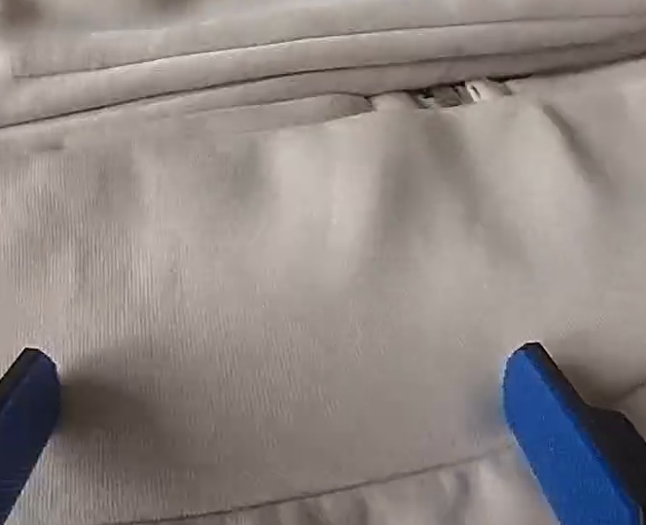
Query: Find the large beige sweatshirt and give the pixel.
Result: 238,248
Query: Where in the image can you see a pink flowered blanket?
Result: not found
